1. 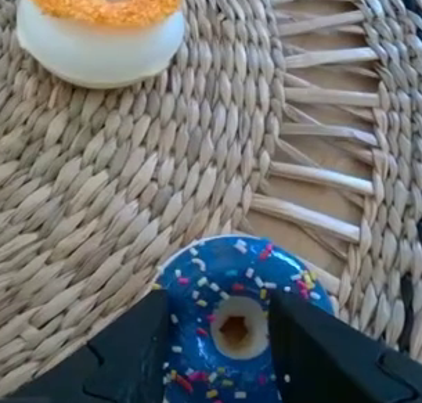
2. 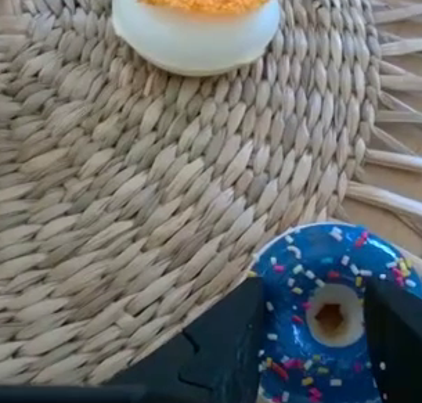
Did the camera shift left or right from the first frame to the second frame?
left

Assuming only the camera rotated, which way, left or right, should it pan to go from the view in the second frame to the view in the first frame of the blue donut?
right

